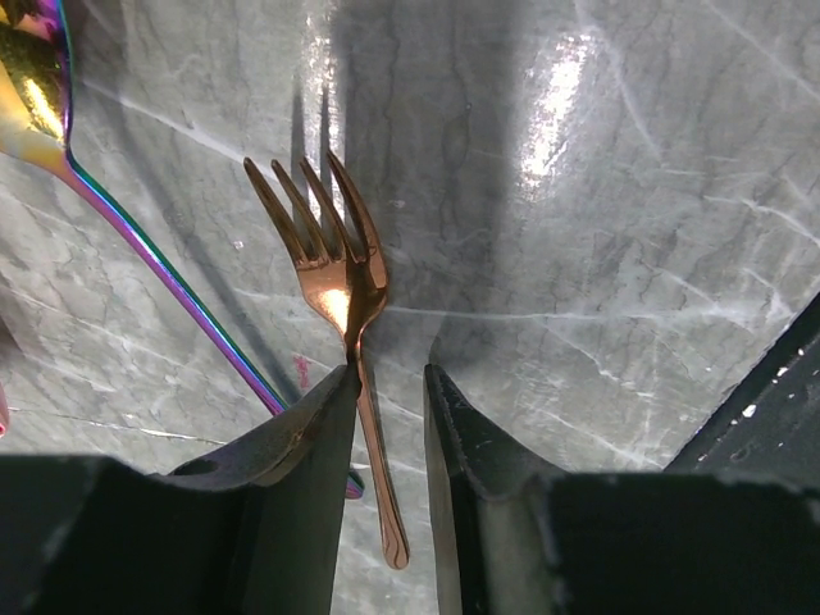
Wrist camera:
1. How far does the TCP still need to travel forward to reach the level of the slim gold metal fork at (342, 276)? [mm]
7 millimeters
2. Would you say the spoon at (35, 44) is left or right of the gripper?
left
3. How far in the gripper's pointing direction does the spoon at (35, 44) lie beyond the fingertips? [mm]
16 millimeters
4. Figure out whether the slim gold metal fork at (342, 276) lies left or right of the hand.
left
